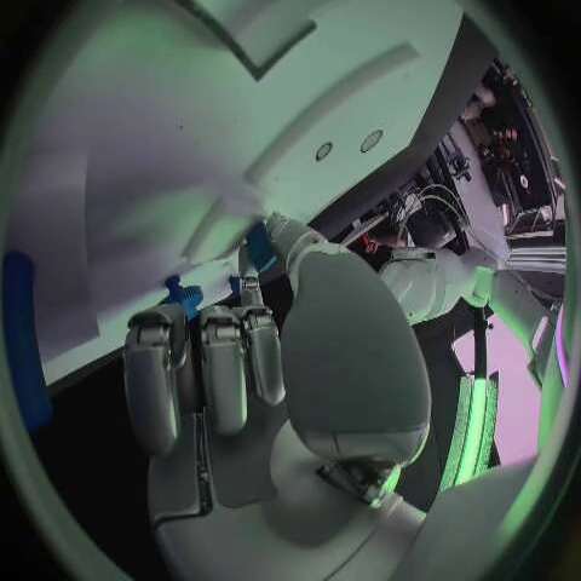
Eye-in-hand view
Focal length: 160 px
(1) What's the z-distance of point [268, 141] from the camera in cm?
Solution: 6.7 centimeters
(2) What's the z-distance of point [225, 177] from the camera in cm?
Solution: 7.1 centimeters
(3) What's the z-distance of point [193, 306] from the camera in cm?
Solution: 16.1 centimeters
